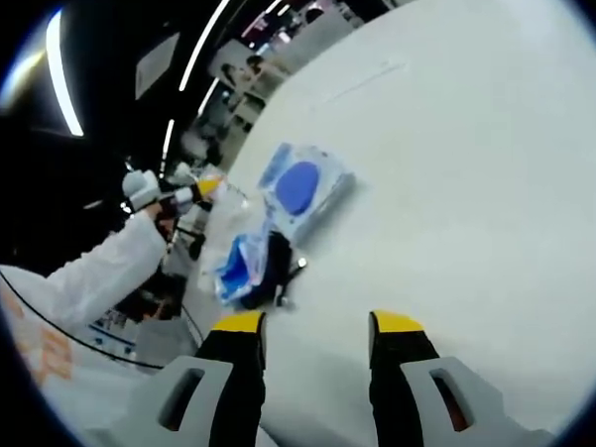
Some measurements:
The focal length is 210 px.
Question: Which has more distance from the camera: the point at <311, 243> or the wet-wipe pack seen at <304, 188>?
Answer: wet-wipe pack seen at <304, 188>

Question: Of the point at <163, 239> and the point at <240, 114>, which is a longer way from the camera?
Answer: point at <240, 114>

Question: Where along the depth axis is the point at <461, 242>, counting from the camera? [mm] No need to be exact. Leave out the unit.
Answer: 113

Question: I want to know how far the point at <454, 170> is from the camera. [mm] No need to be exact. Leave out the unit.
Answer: 134

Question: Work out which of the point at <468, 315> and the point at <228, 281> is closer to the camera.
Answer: point at <468, 315>

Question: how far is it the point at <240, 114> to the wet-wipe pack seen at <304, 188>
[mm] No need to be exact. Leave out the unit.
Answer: 4361

